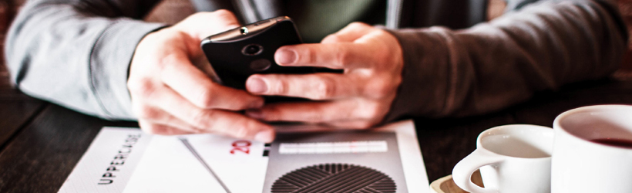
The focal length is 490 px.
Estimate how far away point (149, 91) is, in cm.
40.5
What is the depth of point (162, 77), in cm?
39.4
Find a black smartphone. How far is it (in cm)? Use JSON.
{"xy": [251, 51], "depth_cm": 36.8}
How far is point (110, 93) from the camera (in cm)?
45.5
